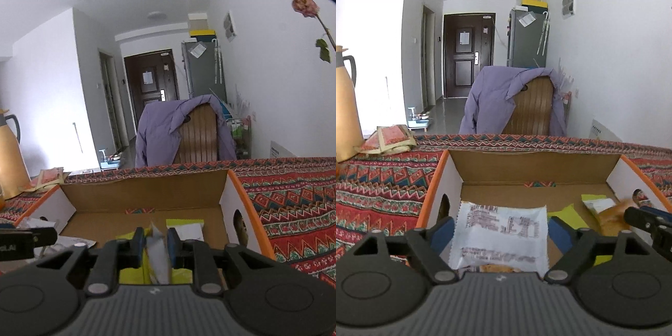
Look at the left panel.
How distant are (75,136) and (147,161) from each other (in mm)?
1926

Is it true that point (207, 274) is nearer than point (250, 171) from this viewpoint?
Yes

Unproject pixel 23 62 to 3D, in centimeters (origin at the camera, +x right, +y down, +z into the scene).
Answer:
(-227.4, -180.6, 210.6)

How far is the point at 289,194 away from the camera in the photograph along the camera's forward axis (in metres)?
0.326

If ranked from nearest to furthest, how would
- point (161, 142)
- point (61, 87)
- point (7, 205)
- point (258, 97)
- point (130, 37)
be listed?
point (7, 205), point (161, 142), point (258, 97), point (61, 87), point (130, 37)

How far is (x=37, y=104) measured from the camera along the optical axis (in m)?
2.381

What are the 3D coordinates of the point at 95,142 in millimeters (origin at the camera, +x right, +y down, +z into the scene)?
(-1064, -391, 2682)

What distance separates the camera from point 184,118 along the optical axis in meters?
1.025

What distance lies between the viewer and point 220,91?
2.647m

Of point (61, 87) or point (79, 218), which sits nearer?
point (79, 218)

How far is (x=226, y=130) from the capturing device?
3.360 ft

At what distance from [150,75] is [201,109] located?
375.4 centimetres

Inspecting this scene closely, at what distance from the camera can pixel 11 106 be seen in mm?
2374

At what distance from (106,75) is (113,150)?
5.005 feet

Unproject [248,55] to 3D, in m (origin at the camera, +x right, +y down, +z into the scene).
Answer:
(0.730, -1.016, 1.394)

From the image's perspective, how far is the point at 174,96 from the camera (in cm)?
435.9

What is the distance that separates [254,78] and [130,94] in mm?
3532

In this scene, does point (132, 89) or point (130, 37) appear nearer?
point (130, 37)

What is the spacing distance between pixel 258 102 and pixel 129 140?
3.227 meters

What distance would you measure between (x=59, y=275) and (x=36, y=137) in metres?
3.325

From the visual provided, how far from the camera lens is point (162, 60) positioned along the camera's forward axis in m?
4.057

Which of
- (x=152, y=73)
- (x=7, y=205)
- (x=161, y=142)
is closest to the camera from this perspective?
(x=7, y=205)

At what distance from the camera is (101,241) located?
272 mm
